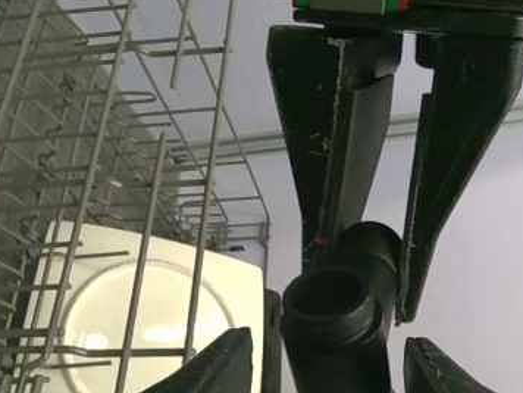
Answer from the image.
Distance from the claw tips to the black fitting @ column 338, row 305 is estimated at 3.1 centimeters.
